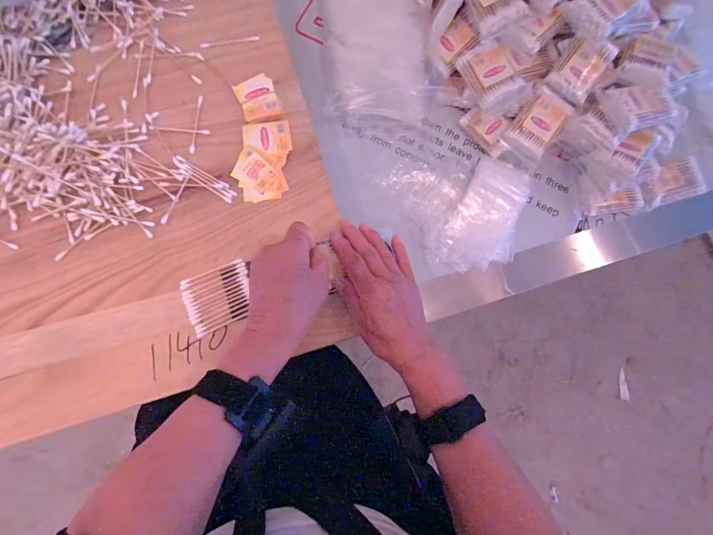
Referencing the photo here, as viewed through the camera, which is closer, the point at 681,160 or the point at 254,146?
the point at 254,146

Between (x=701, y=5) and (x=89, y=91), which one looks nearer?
(x=89, y=91)

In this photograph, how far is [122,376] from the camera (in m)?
0.35

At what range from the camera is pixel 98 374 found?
1.160 feet

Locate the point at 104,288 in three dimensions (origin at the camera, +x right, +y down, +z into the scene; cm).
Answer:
(-27.9, 2.3, 37.0)

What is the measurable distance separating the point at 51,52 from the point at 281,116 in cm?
27.5

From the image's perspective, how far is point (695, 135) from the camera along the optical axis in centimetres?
47.7

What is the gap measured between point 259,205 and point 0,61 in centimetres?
32.7

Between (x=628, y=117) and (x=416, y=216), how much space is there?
0.27 meters

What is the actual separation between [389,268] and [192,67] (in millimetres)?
339

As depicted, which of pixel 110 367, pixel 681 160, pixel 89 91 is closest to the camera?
pixel 110 367

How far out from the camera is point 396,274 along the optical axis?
357 millimetres

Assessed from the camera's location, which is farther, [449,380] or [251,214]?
[251,214]

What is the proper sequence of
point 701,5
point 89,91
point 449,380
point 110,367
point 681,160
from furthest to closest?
point 701,5 > point 681,160 > point 89,91 > point 110,367 > point 449,380

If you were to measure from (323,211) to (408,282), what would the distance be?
0.13 metres

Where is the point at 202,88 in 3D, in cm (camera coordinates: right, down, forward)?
(-18.5, -21.6, 40.2)

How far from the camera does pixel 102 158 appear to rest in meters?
0.37

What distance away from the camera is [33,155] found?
1.167 feet

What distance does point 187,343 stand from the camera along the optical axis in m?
0.36

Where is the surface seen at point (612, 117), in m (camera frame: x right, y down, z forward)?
(0.310, -0.181, 0.404)

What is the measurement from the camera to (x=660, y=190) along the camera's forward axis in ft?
1.46

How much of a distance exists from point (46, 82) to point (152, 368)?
1.159 feet

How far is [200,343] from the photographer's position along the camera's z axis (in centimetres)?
35.7
